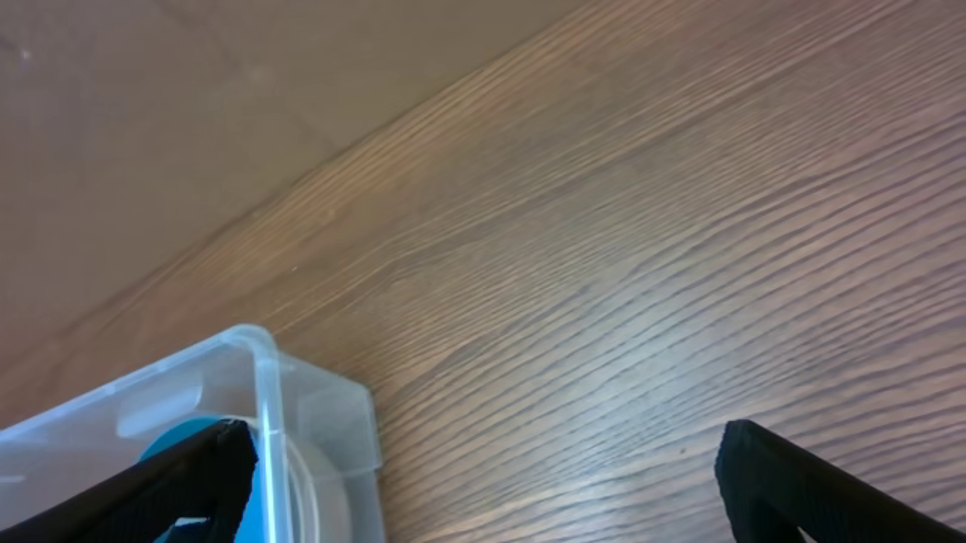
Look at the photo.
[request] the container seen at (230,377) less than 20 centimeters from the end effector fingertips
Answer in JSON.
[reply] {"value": false}
